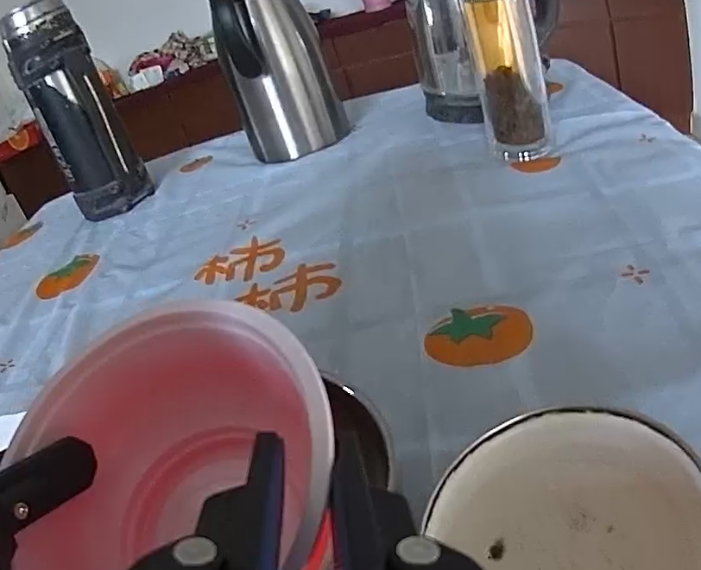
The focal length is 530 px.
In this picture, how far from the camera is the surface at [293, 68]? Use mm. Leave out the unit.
586

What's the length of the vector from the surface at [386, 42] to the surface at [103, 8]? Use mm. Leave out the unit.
1564

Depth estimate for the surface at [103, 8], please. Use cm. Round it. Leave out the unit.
236

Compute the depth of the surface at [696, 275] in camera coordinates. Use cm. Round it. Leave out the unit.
29

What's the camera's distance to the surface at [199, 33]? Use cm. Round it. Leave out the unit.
246

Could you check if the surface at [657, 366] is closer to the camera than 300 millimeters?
yes

